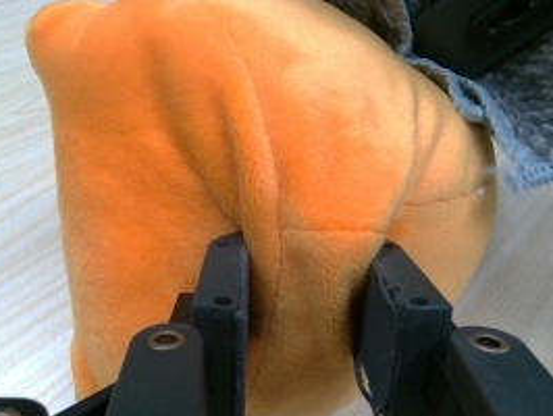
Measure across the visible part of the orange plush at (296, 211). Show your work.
Physical span ≈ 11.9 cm
Opposite edges: (63, 220), (493, 204)
Span in pixels = √((493 - 63)² + (220 - 204)²) = 430 px
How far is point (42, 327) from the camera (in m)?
0.167
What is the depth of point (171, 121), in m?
0.107
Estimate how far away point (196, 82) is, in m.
0.102
